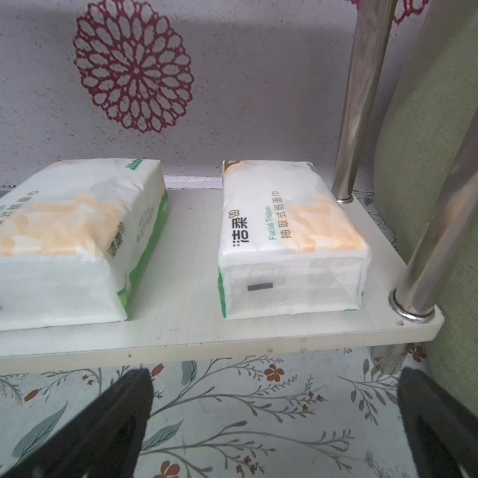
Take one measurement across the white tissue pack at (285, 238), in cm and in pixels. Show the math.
Actual span ≈ 8.2 cm
Edges: (220, 240), (362, 237)
Span in the image = sqrt((362 - 220)^2 + (240 - 237)^2) = 142 px
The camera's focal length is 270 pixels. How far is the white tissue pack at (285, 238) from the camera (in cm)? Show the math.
Distance = focal length * actual span / span in the image = 270 * 8.2 / 142 = 15.6 cm
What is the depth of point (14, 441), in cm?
17.3
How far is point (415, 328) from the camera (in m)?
0.18
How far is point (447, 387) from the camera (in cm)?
18.8
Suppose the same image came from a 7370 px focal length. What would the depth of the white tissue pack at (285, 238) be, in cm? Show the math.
Distance = focal length * actual span / span in the image = 7370 * 8.2 / 142 = 425.6 cm
